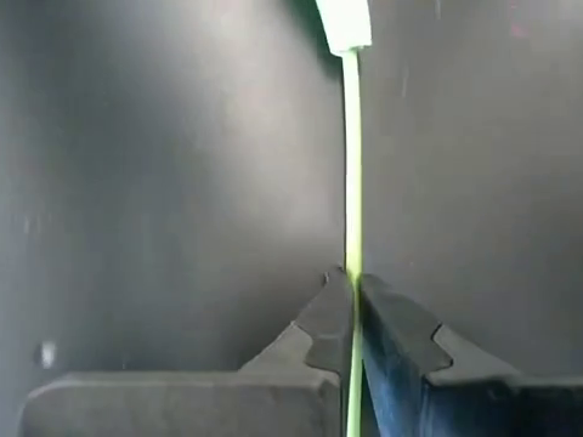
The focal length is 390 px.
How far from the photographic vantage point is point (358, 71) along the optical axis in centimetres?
10.3

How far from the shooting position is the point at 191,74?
0.101m

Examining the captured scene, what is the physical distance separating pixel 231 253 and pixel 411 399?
0.165ft

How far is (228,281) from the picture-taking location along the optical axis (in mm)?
91

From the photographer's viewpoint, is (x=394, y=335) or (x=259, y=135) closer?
(x=394, y=335)

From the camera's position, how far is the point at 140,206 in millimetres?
94

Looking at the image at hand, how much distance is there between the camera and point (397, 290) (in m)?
0.093

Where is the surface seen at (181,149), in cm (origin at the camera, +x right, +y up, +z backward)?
(-2.6, 1.7, -9.7)

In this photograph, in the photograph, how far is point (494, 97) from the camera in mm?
103

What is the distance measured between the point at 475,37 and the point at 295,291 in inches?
3.40

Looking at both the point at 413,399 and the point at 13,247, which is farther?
the point at 13,247

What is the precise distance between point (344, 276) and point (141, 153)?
5.7 centimetres

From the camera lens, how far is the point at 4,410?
0.277 feet

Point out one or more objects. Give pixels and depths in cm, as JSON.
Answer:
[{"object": "leaf", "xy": [341, 18], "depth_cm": 10.0}]

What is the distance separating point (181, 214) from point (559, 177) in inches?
3.85

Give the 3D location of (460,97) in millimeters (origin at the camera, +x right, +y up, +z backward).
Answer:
(46, 33, -103)

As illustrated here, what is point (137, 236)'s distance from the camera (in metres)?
0.093
